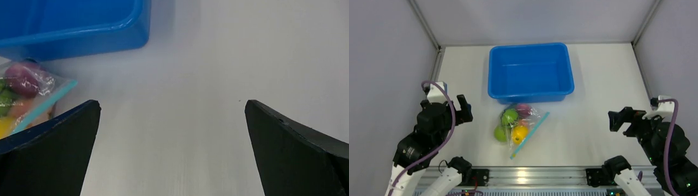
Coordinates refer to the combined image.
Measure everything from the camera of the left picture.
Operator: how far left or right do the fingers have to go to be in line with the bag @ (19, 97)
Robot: left: 27.1cm
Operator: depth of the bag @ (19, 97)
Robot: 42.9cm
